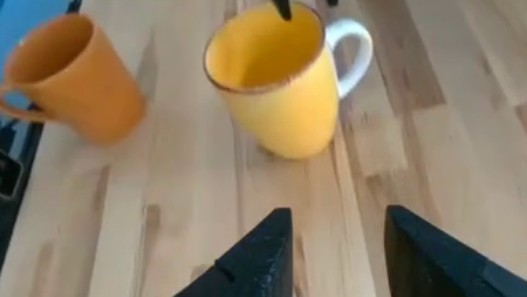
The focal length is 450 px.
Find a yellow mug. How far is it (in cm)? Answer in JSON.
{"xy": [269, 58], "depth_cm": 34.9}
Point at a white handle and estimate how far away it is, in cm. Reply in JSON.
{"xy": [342, 29], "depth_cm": 31.6}
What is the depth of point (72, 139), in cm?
45.9
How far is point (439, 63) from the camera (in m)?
0.384
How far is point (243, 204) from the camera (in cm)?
35.8
